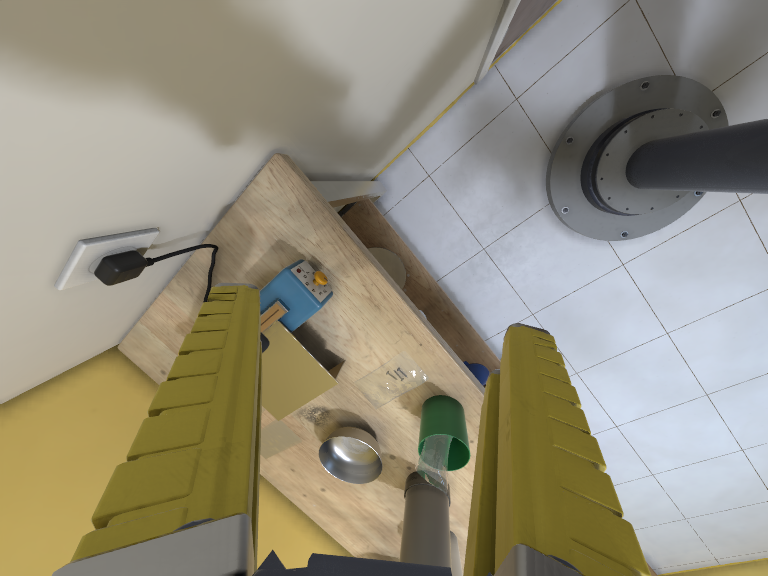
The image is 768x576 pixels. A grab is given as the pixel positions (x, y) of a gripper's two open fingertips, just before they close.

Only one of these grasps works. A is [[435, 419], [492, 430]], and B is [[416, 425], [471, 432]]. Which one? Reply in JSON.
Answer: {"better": "B", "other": "finger_hits_object"}

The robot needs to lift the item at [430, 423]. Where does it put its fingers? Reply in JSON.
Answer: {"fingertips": [[414, 424], [469, 423]]}

